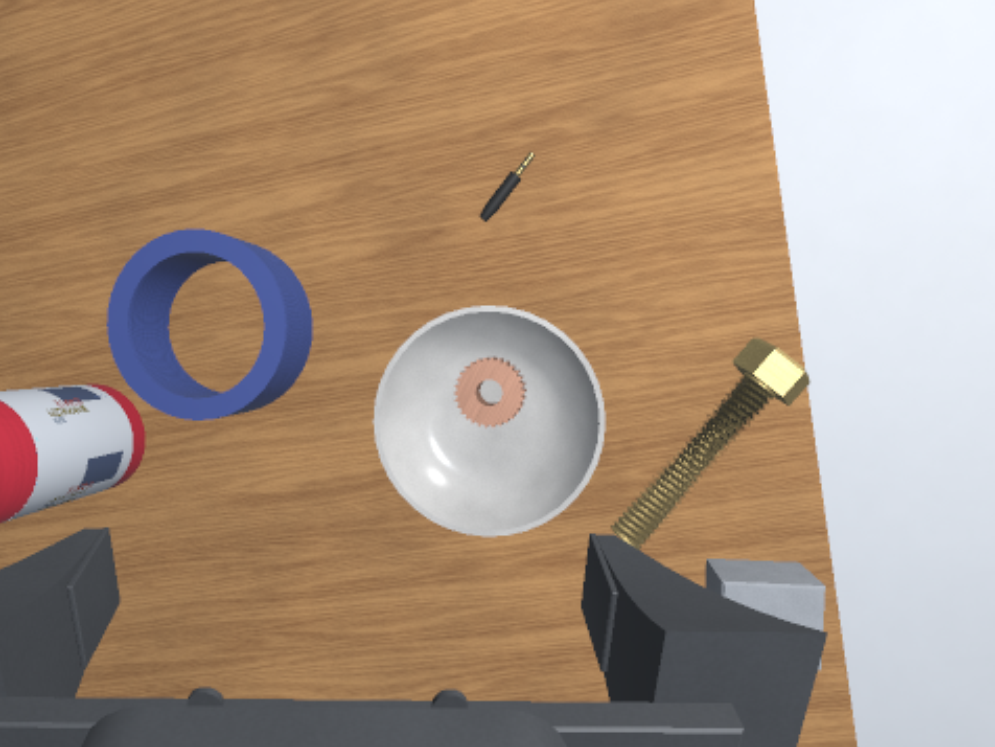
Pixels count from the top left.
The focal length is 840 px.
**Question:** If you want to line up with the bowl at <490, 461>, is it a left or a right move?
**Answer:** right

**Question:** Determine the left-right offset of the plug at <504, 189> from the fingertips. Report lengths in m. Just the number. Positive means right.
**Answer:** 0.063

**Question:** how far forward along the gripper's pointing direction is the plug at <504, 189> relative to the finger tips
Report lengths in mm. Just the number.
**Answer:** 318

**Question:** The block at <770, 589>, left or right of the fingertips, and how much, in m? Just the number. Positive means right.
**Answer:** 0.185

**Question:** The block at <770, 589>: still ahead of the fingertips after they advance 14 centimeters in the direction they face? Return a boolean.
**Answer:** True

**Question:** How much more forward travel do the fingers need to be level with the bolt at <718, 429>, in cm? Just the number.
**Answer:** 24.6

